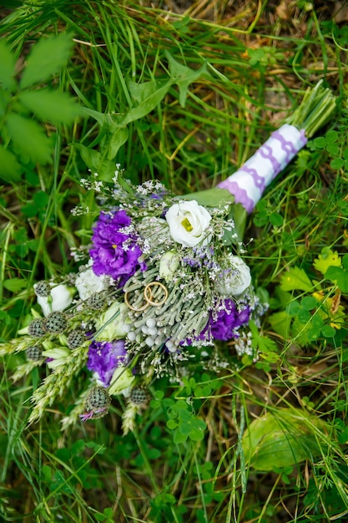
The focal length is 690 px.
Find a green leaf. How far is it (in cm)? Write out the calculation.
Location: (283, 439)
Opposite edges: (244, 450), (328, 426)
Apparent span = √((328 - 244)² + (450 - 426)²) = 87 px
True span ≈ 8.2 cm
Distance from the camera = focal length · true span / apparent span = 690 · 8.2 / 87 = 65.0 cm
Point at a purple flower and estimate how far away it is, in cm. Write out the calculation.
Location: (115, 247)
Opposite edges: (109, 213), (122, 284)
Apparent span = √((122 - 109)² + (284 - 213)²) = 72 px
True span ≈ 6.0 cm
Distance from the camera = focal length · true span / apparent span = 690 · 6.0 / 72 = 57.5 cm
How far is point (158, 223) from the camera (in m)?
0.576
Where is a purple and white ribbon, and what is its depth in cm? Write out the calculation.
Location: (264, 165)
Opposite edges: (234, 200), (301, 129)
Apparent span = √((301 - 234)² + (200 - 129)²) = 98 px
True span ≈ 9.1 cm
Distance from the camera = focal length · true span / apparent span = 690 · 9.1 / 98 = 64.1 cm
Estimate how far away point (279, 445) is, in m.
0.648
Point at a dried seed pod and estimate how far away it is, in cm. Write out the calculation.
Location: (96, 403)
Opposite edges: (86, 420), (105, 388)
Apparent span = √((105 - 86)² + (420 - 388)²) = 37 px
True span ≈ 3.0 cm
Distance from the camera = focal length · true span / apparent span = 690 · 3.0 / 37 = 55.9 cm
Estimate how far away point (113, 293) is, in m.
0.583
